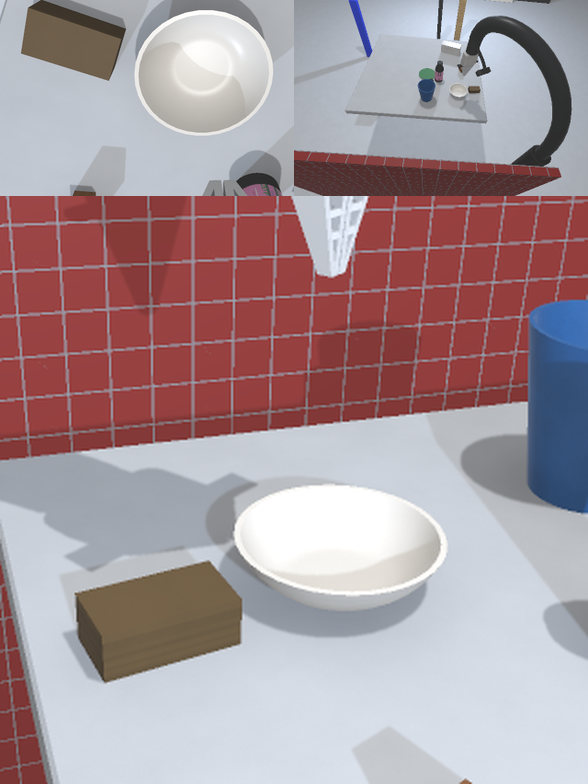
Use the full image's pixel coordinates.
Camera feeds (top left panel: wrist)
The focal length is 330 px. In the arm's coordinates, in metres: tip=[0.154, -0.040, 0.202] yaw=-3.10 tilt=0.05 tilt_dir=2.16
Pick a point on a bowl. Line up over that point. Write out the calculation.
Bowl: pixel (204, 72)
Going straight down, the gripper lands at: (200, 50)
Offset right in the picture: about 0.003 m
Offset up in the picture: about -0.019 m
Picture right, in the arm's axes = (cos(yaw), sin(yaw)) = (cos(-3.10), sin(-3.10)) = (-0.999, -0.042)
Picture up, in the arm's axes = (-sin(yaw), cos(yaw)) = (0.042, -0.999)
Move = offset right * picture right + offset up * picture up = 0.003 * (-0.999, -0.042) + (-0.019) * (0.042, -0.999) = (-0.004, 0.019) m
Target = tip + move = (0.154, -0.040) + (-0.004, 0.019) = (0.150, -0.021) m
Length of the move = sqrt((-0.004)^2 + 0.019^2) = 0.019 m
Lined up to begin with (within 0.02 m)? 0.019 < 0.02, so yes
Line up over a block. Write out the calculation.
Block: pixel (71, 39)
Going straight down, the gripper lands at: (200, 50)
Offset right in the picture: about -0.089 m
Offset up in the picture: about 0.018 m
Picture right, in the arm's axes = (cos(yaw), sin(yaw)) = (cos(-3.10), sin(-3.10)) = (-0.999, -0.042)
Picture up, in the arm's axes = (-sin(yaw), cos(yaw)) = (0.042, -0.999)
Move = offset right * picture right + offset up * picture up = -0.089 * (-0.999, -0.042) + 0.018 * (0.042, -0.999) = (0.090, -0.014) m
Target = tip + move = (0.154, -0.040) + (0.090, -0.014) = (0.244, -0.054) m
Length of the move = sqrt(0.090^2 + (-0.014)^2) = 0.091 m
Lined up to begin with (within 0.02 m)? 0.091 >= 0.02, so no
